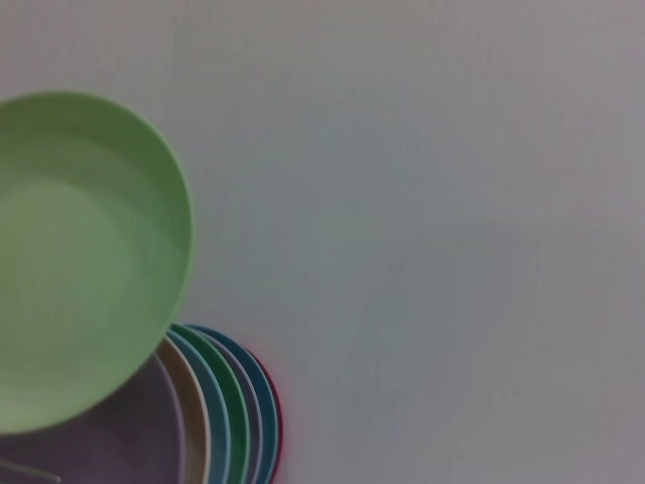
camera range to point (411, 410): 51.4 centimetres.
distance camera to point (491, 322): 50.7 centimetres.
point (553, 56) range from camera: 52.8 centimetres.
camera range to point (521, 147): 52.3 centimetres.
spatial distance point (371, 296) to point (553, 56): 25.9 centimetres.
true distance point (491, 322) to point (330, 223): 16.6 centimetres.
